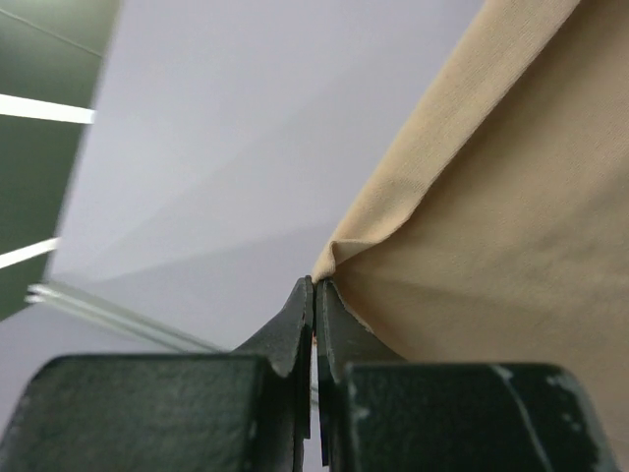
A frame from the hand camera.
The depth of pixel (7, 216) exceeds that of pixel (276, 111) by 630 mm.
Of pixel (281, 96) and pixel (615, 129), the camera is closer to pixel (615, 129).
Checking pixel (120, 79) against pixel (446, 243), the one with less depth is pixel (446, 243).
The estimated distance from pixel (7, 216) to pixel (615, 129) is 1472 mm.
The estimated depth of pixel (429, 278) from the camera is 182 mm.
